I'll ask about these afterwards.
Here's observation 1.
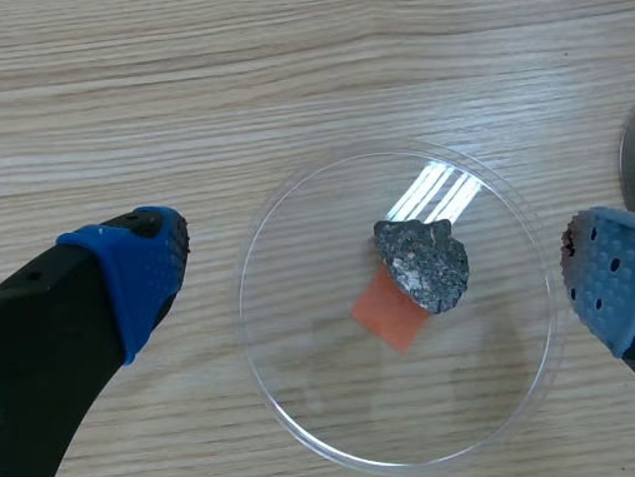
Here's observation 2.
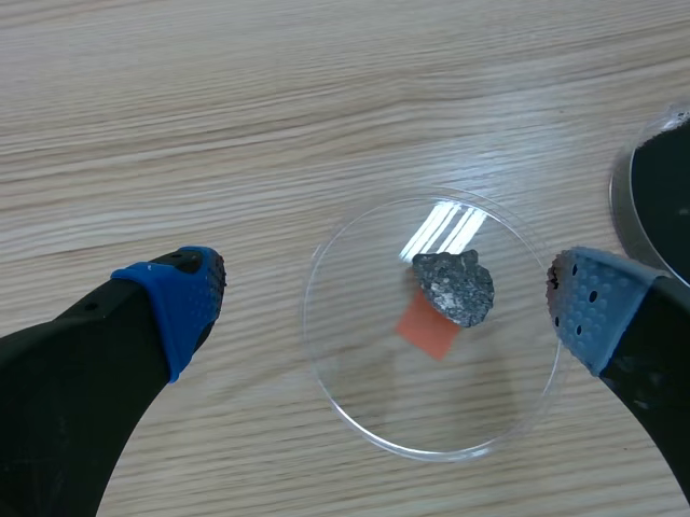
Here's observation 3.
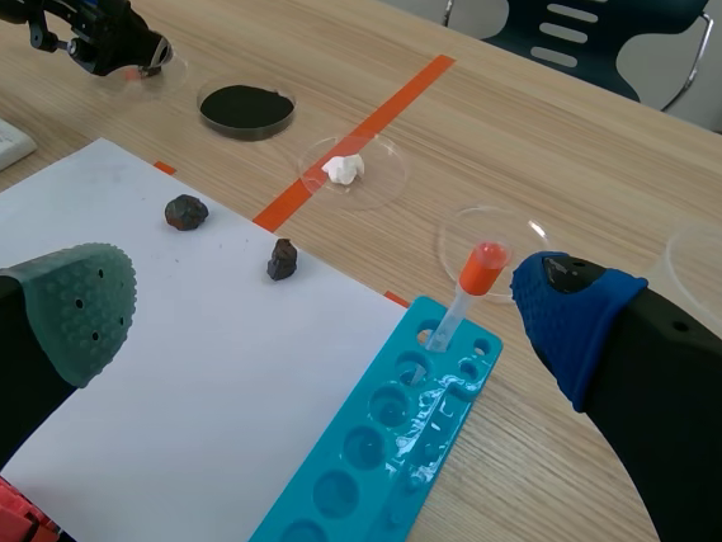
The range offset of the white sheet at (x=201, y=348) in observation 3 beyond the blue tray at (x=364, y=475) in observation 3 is 10.7 cm.
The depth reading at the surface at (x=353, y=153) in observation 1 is 16.1 cm.
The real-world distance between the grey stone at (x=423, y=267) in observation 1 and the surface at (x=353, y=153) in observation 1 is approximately 4.9 cm.
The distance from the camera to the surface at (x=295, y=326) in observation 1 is 14.8 cm.
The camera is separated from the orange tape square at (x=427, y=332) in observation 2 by 15.5 cm.
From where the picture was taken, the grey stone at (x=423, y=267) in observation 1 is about 13.2 cm away.
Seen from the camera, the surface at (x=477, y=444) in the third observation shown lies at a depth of 29.3 cm.
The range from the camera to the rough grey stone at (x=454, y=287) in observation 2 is 14.0 cm.
